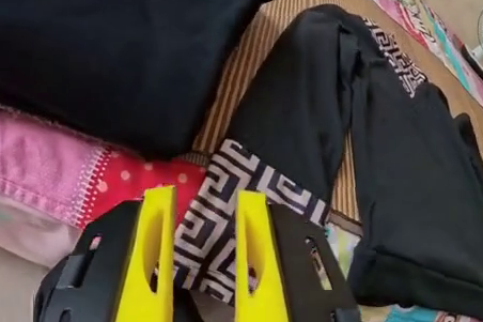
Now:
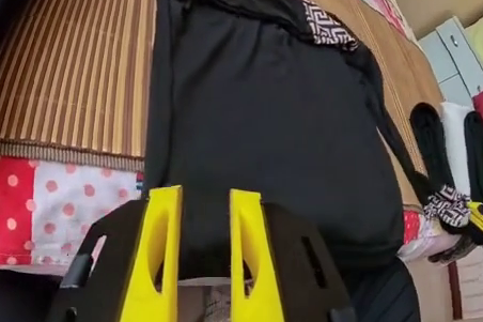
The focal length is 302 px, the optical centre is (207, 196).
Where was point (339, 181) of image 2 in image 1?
[452, 262]
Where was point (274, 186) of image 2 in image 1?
[406, 255]
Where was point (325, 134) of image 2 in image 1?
[445, 217]
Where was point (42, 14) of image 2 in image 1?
[238, 60]
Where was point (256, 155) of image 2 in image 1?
[396, 225]
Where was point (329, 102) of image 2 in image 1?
[449, 189]
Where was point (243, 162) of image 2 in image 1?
[386, 228]
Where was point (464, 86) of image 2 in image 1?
out of view
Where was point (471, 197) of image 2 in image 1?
out of view
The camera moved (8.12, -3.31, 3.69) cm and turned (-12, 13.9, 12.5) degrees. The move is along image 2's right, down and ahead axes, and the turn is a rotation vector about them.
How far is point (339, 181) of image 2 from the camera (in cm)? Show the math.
In image 1: (452, 262)
Lens distortion: too large to triangulate
Depth ≈ 36.9 cm
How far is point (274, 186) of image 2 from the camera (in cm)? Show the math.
In image 1: (406, 255)
Lens distortion: too large to triangulate
Depth ≈ 30.9 cm
